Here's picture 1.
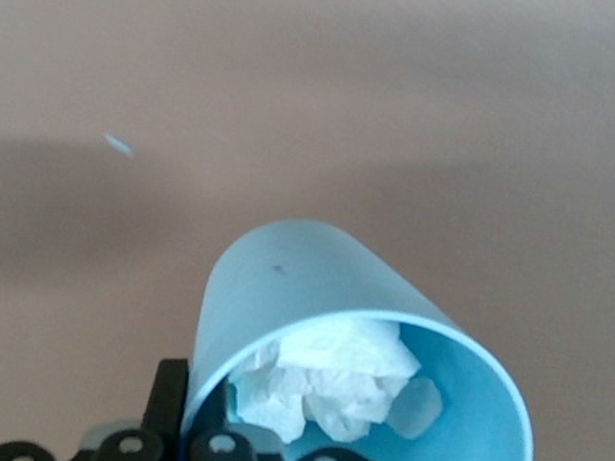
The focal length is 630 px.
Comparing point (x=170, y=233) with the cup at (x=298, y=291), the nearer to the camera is the cup at (x=298, y=291).
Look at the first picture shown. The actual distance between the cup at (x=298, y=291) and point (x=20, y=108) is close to 202 millimeters.
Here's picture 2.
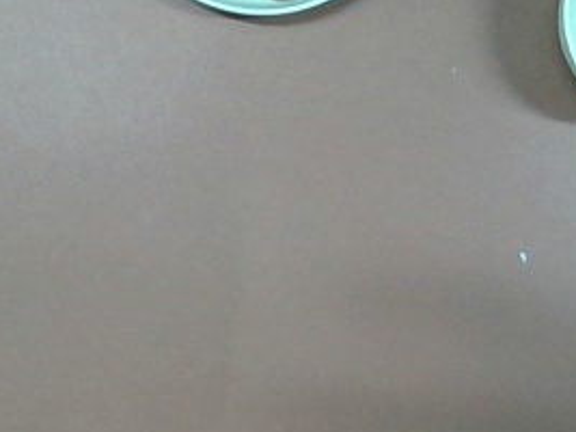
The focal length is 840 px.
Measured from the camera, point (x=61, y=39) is 557 millimeters away.
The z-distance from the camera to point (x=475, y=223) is 576 millimeters.
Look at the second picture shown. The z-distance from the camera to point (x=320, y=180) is 570 millimeters.
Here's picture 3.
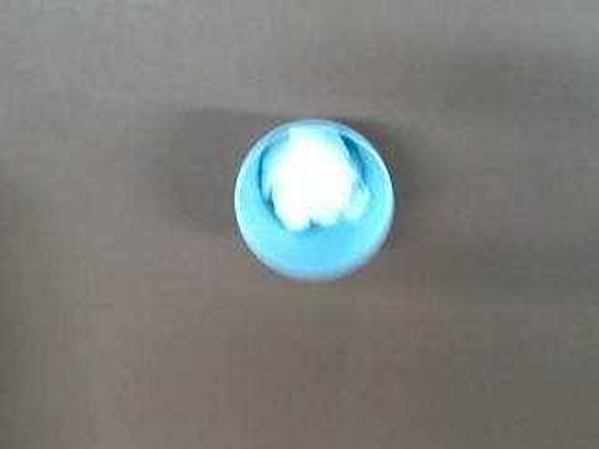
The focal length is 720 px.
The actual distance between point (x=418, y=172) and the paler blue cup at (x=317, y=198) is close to 73 millimeters.
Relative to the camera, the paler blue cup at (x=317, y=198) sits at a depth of 395 millimeters.
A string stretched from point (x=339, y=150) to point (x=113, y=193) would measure 143 millimeters.
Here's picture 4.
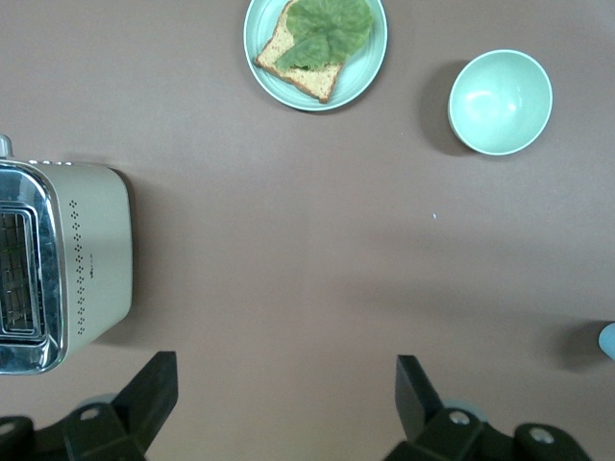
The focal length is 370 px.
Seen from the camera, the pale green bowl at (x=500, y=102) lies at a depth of 526 millimeters.
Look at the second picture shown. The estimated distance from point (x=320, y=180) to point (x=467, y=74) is 118 millimeters.
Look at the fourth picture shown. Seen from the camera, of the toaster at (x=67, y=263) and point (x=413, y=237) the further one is point (x=413, y=237).
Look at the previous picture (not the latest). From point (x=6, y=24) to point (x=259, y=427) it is 296 millimeters.
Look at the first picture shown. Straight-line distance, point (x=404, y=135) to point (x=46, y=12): 185 millimeters.
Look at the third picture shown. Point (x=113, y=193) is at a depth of 433 millimeters.
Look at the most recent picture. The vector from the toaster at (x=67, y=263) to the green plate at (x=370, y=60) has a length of 472 millimeters.
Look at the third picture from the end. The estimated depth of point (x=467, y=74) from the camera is 569 millimeters.
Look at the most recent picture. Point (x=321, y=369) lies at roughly 613 millimeters from the camera.
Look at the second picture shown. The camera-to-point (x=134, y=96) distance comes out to 561 millimeters.
